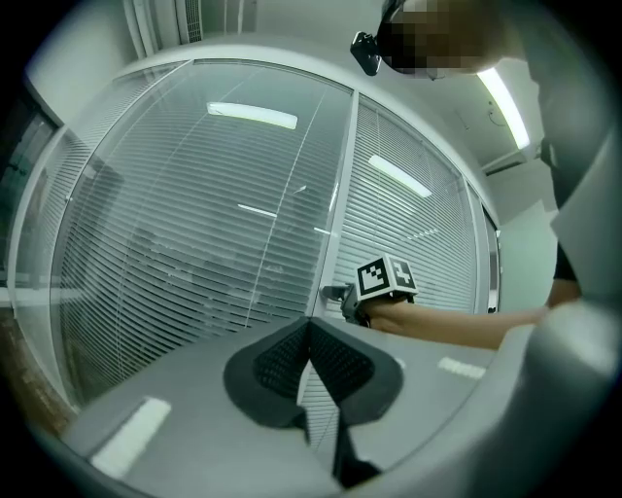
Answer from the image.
Report the depth value at the spot at (292, 203). The distance between the lens and the spot at (292, 203) is 42.0 cm.
Which is closer: the spot at (333, 272), the spot at (363, 240)? Looking at the spot at (333, 272) and the spot at (363, 240), the camera sits closer to the spot at (333, 272).
Estimate how far from the lens the spot at (196, 246) is. The spot at (196, 246) appears at a camera distance of 32.8 cm.
Please give distance of the spot at (292, 203) from the spot at (328, 309). The real-world distance between the spot at (292, 203) and the spot at (328, 309) is approximately 32.6 cm.
Which is closer: the spot at (372, 184), the spot at (328, 309)? Between the spot at (372, 184) and the spot at (328, 309), the one closer to the camera is the spot at (328, 309).
Checking: how far is the spot at (269, 241) from my camera right now? The spot at (269, 241) appears at a camera distance of 38.5 cm.
how far between the spot at (333, 272) and the spot at (363, 240) The distance separating the spot at (333, 272) and the spot at (363, 240) is roughly 16.6 cm.
What distance is there between the spot at (372, 184) and the spot at (269, 241)? As the crow flies, the spot at (372, 184) to the spot at (269, 241) is 44.6 cm.
